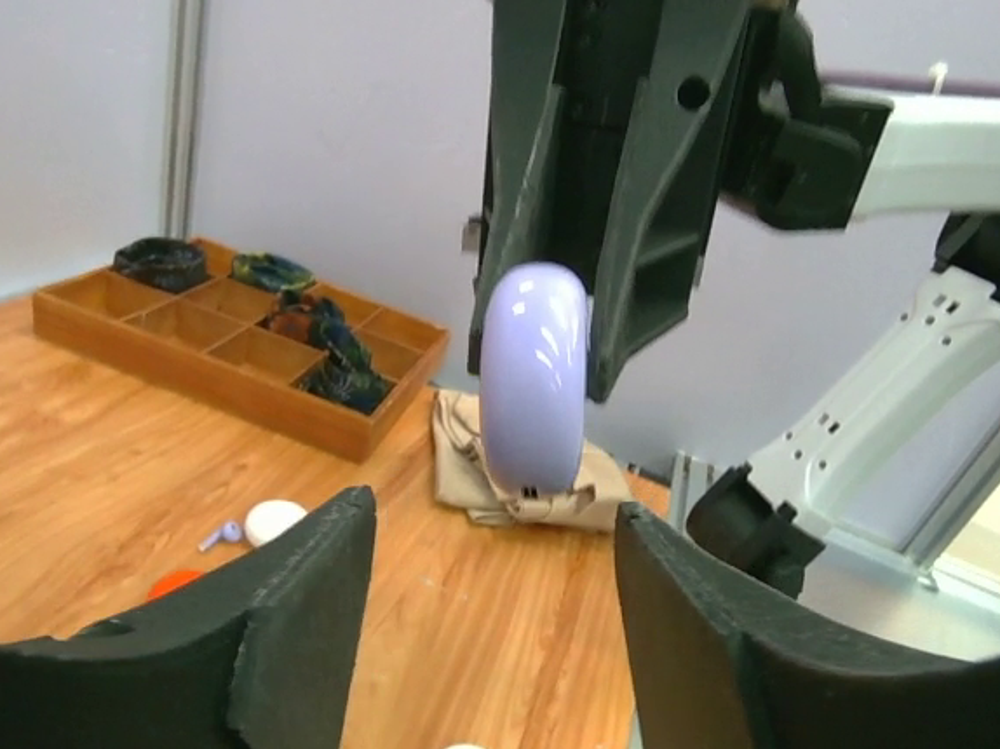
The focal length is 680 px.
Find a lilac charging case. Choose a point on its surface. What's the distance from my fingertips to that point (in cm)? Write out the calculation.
Where the fingertips would meet: at (489, 509), depth: about 14.9 cm
Lilac charging case: at (535, 326), depth: about 12.3 cm
Forward = object depth - fingertip depth = 12.3 - 14.9 = -2.6 cm
Right of the fingertips: about 0.8 cm
Down from the fingertips: about -3.6 cm
Total distance = sqrt(forward^2 + right^2 + down^2) = sqrt((-2.6)^2 + 0.8^2 + (-3.6)^2) = 4.5 cm
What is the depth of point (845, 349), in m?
0.747
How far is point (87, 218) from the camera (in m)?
0.793
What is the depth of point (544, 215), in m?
0.187
